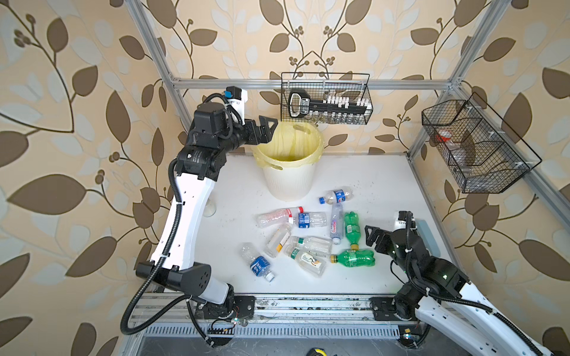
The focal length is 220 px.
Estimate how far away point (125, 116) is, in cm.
71.8
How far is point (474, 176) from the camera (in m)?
0.632
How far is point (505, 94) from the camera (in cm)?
71.3
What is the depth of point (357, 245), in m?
0.865
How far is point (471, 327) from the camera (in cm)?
55.1
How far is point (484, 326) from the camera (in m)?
0.459
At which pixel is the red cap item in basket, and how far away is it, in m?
(444, 135), 0.817 m
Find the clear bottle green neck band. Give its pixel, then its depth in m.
(319, 247), 0.877 m
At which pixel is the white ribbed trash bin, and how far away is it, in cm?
(295, 183), 92.4 cm
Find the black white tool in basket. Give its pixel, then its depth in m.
(301, 105), 0.853 m
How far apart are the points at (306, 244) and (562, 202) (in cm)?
73.7
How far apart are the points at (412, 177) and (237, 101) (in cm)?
96.3
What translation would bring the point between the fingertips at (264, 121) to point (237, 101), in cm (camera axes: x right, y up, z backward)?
-5.4, 2.6, 10.0
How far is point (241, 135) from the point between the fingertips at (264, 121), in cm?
12.6
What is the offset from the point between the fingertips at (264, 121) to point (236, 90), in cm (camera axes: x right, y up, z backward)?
-5.2, 4.6, 11.7
